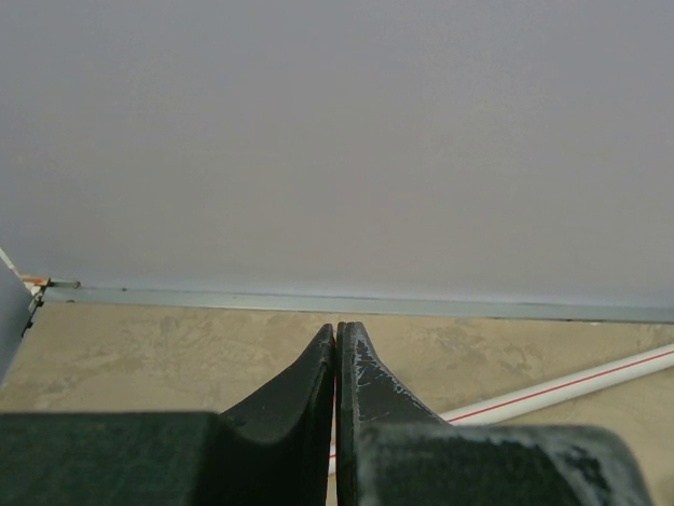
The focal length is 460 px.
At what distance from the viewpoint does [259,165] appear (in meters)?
0.45

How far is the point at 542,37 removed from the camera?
1.116 ft

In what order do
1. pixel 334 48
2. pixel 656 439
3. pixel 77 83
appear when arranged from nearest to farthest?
pixel 334 48 → pixel 77 83 → pixel 656 439

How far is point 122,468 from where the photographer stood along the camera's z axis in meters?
0.03

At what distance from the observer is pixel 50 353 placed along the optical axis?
53.1 cm

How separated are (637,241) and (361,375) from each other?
1.775 ft

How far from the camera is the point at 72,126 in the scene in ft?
1.38

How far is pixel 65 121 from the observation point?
16.42 inches

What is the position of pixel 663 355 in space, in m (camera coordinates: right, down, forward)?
(0.402, 0.126, 0.538)

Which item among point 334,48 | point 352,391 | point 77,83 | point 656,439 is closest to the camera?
point 352,391

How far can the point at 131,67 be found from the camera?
0.38m

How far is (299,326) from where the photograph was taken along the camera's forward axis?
1.852 feet

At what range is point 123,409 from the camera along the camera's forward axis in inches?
19.46

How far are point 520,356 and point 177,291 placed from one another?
0.43 meters

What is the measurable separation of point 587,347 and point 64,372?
0.61m

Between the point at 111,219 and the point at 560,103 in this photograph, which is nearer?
the point at 560,103

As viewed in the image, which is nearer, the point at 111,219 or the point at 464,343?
the point at 111,219

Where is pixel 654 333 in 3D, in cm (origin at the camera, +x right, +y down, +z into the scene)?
(41.7, 10.6, 57.6)

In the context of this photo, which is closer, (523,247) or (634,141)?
(634,141)

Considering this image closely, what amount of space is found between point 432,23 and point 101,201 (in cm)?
36.6

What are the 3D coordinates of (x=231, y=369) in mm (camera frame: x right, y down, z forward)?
(-117, 130, 527)

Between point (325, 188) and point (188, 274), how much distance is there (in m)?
0.22

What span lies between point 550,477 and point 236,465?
2.4cm
